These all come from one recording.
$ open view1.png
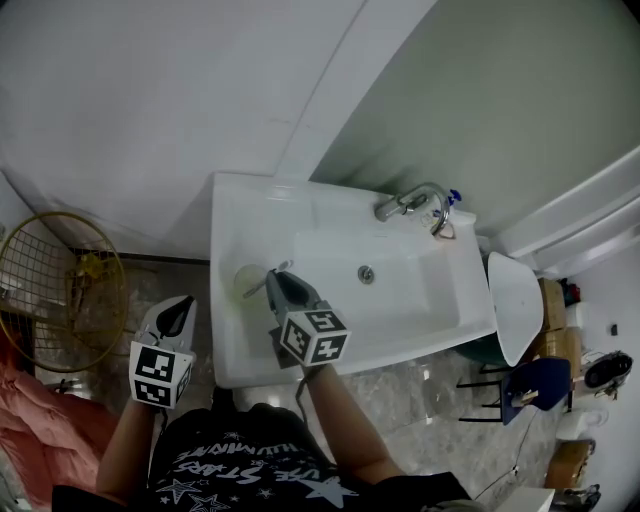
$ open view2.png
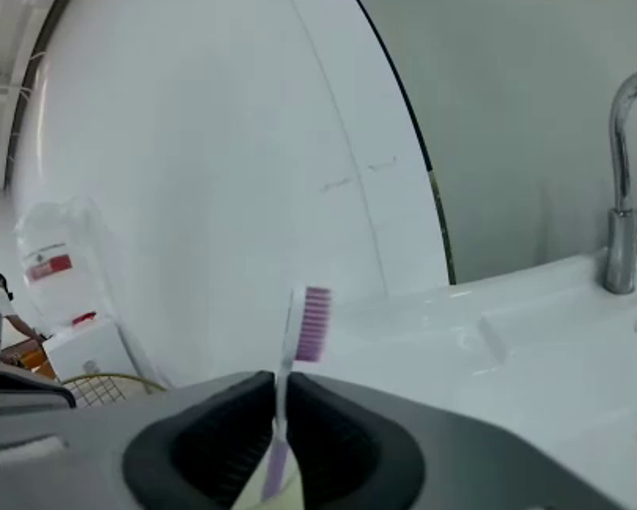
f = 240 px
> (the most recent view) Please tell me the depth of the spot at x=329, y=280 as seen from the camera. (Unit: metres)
0.39 metres
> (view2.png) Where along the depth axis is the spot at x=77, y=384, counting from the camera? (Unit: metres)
0.48 metres
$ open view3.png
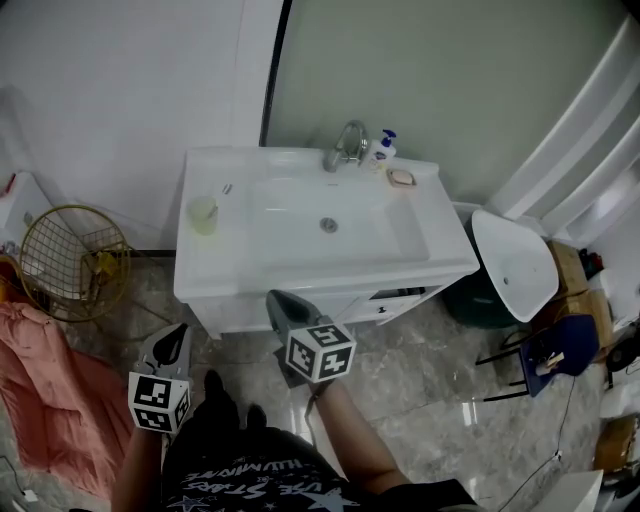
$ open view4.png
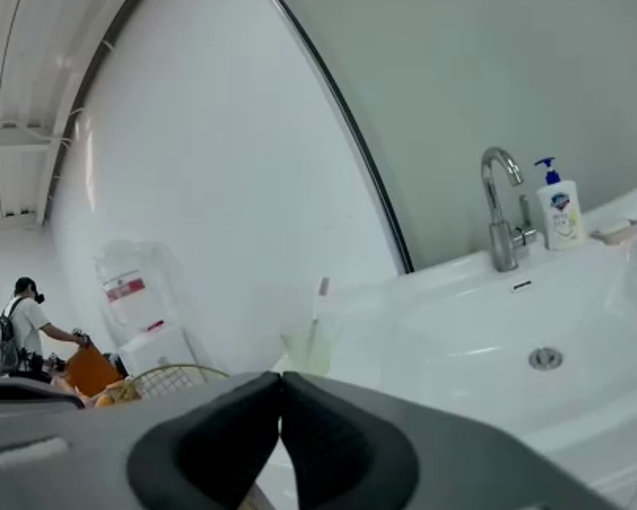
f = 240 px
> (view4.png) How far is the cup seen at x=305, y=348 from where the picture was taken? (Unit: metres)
0.38 metres
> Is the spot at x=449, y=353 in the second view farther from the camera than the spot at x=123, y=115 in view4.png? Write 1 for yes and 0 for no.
0
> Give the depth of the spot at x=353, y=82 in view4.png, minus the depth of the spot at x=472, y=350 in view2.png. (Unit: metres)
0.43 metres
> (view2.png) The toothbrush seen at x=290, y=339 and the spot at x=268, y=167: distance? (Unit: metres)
0.34 metres
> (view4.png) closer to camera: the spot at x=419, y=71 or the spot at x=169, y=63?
the spot at x=419, y=71
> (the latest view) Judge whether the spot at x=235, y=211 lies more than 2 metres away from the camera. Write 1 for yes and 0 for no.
0
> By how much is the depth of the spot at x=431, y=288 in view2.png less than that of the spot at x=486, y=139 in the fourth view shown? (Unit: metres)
0.25 metres
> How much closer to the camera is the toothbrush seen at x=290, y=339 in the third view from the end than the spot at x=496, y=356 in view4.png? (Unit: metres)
0.31 metres
